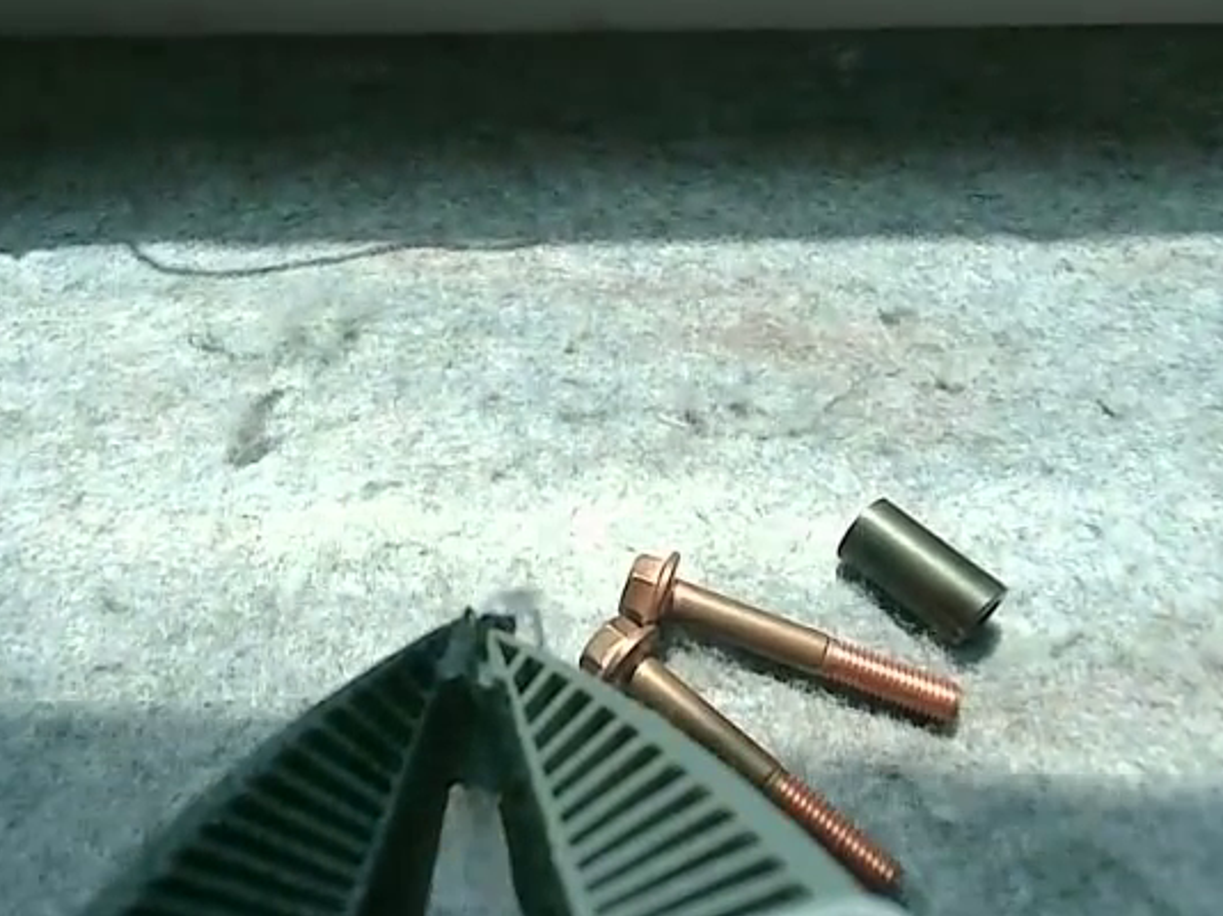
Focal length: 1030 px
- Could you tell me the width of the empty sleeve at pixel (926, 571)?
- 2 cm.
